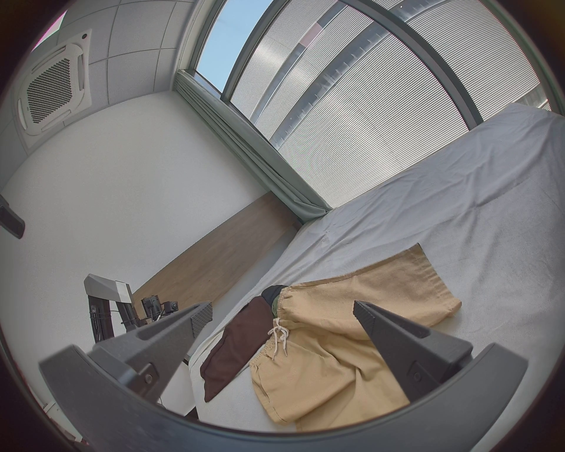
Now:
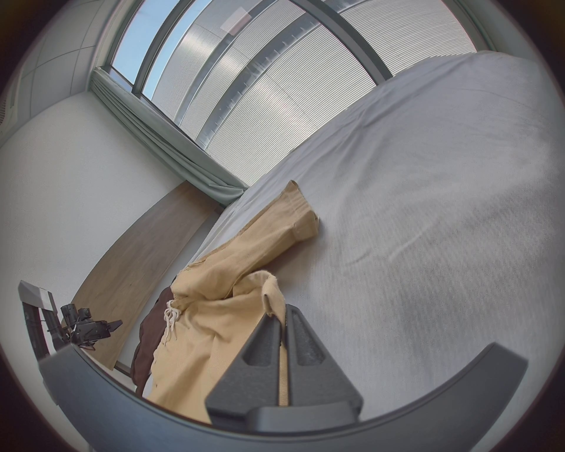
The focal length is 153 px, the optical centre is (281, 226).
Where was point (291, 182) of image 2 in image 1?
[417, 244]
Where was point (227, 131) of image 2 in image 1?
[318, 152]
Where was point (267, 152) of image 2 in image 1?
[355, 178]
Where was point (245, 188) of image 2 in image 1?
[328, 209]
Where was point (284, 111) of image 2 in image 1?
[377, 141]
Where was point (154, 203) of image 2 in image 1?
[240, 209]
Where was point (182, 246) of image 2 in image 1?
[261, 254]
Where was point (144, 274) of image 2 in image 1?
[224, 274]
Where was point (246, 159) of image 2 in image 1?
[333, 181]
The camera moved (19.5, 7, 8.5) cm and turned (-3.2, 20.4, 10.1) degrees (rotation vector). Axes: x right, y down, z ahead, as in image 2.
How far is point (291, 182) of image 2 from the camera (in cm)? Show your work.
Match in image 1: (417, 244)
Lens distortion: too large to triangulate
Depth by eye ~ 31.4 cm
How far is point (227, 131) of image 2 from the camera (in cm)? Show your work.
Match in image 1: (318, 152)
Lens distortion: too large to triangulate
Depth by eye ~ 103.2 cm
